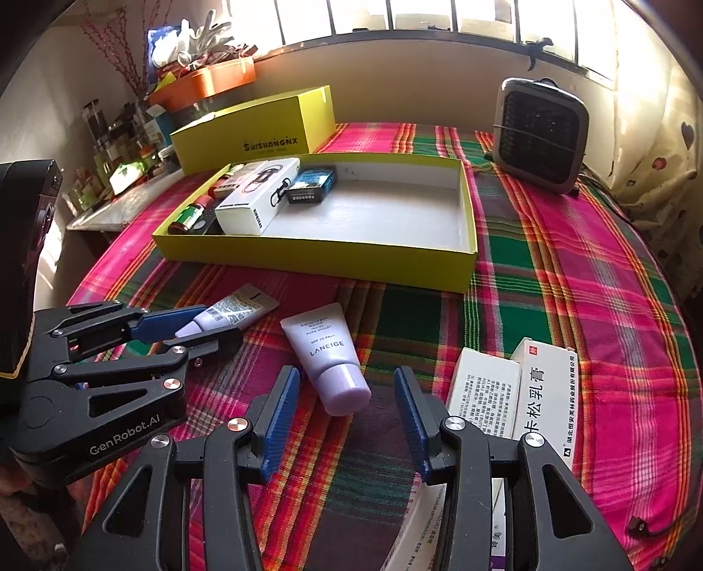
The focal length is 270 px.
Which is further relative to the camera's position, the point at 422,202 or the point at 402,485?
the point at 422,202

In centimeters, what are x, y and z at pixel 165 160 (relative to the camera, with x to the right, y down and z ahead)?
(-42.3, -32.6, 45.5)

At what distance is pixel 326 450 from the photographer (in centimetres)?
11.6

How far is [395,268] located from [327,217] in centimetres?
9.9

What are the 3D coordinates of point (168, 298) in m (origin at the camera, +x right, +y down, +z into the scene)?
(-0.155, -0.003, 0.196)

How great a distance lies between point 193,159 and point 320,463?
503mm

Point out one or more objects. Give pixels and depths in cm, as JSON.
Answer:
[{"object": "Laneige tube", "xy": [327, 355], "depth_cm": 12.5}]

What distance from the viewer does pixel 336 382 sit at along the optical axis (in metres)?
0.115

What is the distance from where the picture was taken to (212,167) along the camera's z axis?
0.389m

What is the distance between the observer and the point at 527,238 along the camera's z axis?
7.63 inches

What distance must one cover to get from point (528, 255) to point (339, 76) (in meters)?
0.595

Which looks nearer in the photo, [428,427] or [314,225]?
[428,427]

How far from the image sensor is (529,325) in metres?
0.143

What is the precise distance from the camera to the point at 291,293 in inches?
7.15

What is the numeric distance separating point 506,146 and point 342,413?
330mm

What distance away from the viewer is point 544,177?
0.772ft

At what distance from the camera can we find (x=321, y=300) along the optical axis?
6.88 inches

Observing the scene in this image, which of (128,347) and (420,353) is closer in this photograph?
(420,353)
